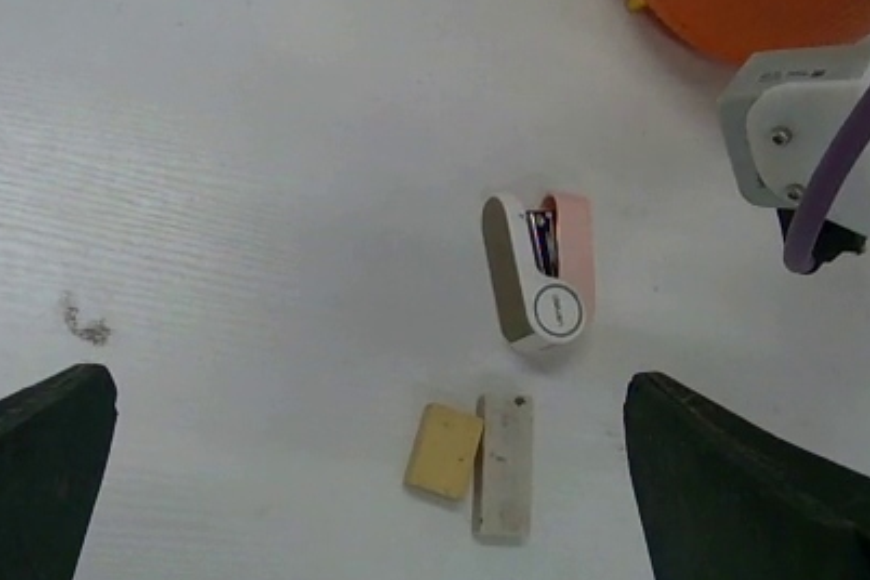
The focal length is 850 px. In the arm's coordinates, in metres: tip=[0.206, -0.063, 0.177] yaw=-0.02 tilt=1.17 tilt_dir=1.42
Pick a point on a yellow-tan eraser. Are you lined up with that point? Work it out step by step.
Yellow-tan eraser: at (451, 436)
Spot straight below the gripper: (248, 455)
Gap right in the picture ≈ 0.073 m
Gap up in the picture ≈ 0.008 m
Picture right, in the arm's axes = (cos(yaw), sin(yaw)) = (cos(-0.02), sin(-0.02)) = (1.000, -0.020)
Picture up, in the arm's axes = (-sin(yaw), cos(yaw)) = (0.020, 1.000)
Move = gap right × picture right + gap up × picture up = 0.073 × (1.000, -0.020) + 0.008 × (0.020, 1.000) = (0.073, 0.007) m
Target = tip + move = (0.206, -0.063) + (0.073, 0.007) = (0.279, -0.056) m
Distance to move = √(0.073² + 0.007²) = 0.073 m
Lined up (within 0.02 m)? 0.073 ≥ 0.02, so no
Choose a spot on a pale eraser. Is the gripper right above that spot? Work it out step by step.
Pale eraser: at (503, 490)
Spot straight below the gripper: (248, 455)
Gap right in the picture ≈ 0.094 m
Gap up in the picture ≈ -0.011 m
Picture right, in the arm's axes = (cos(yaw), sin(yaw)) = (cos(-0.02), sin(-0.02)) = (1.000, -0.020)
Picture up, in the arm's axes = (-sin(yaw), cos(yaw)) = (0.020, 1.000)
Move = gap right × picture right + gap up × picture up = 0.094 × (1.000, -0.020) + (-0.011) × (0.020, 1.000) = (0.094, -0.013) m
Target = tip + move = (0.206, -0.063) + (0.094, -0.013) = (0.300, -0.076) m
Distance to move = √(0.094² + (-0.013)²) = 0.095 m
Lined up (within 0.02 m)? 0.095 ≥ 0.02, so no
